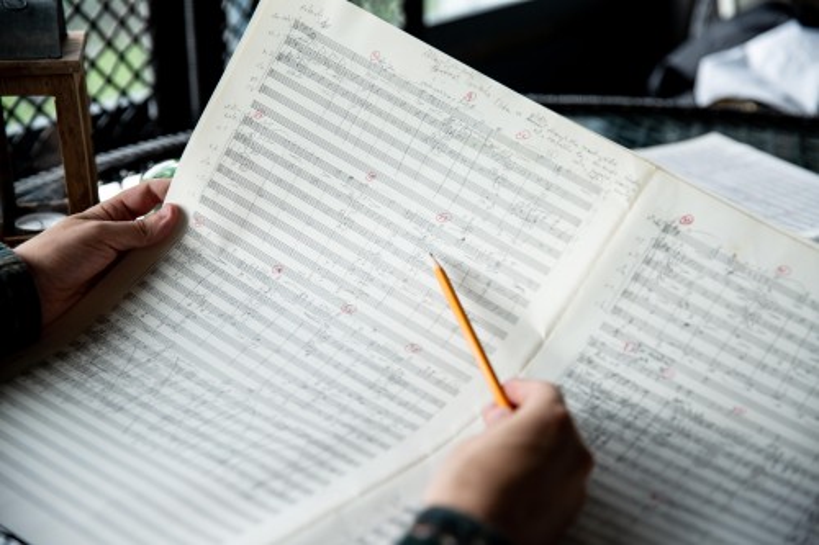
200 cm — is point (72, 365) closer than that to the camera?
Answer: Yes
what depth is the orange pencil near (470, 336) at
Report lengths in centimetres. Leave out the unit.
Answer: 108
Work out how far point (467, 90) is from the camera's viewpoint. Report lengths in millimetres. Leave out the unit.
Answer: 1147
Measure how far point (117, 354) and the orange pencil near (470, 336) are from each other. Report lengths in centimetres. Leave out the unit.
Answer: 28
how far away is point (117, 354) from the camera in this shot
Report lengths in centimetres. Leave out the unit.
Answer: 112
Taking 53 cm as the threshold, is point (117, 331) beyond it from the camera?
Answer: Yes
